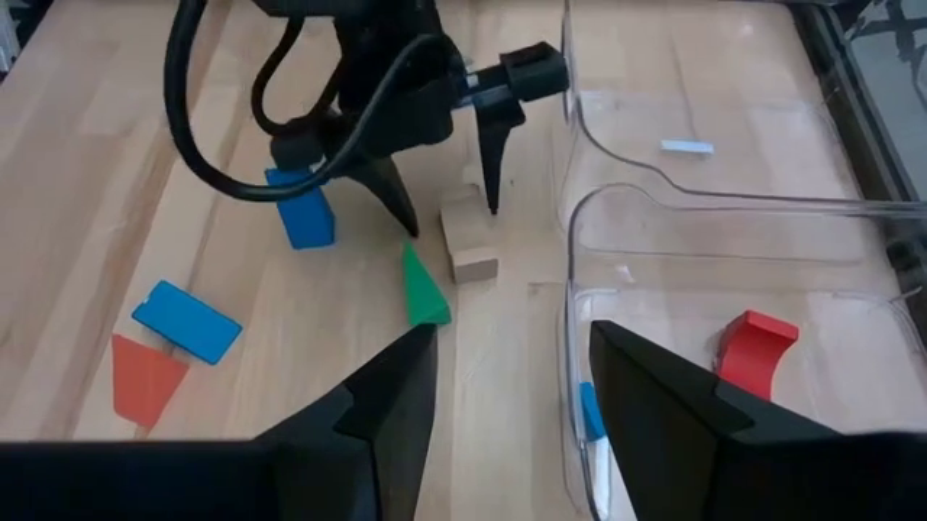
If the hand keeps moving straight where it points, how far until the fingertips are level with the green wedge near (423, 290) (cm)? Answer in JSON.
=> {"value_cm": 17.1}
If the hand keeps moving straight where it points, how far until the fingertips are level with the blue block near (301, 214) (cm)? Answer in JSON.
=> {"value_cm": 21.3}
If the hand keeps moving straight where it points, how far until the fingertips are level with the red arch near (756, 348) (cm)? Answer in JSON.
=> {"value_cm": 14.7}
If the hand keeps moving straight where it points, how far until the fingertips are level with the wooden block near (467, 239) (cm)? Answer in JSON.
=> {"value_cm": 20.6}
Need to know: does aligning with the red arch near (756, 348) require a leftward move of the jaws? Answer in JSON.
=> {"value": false}
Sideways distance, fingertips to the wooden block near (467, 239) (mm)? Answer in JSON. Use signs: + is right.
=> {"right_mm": -11}
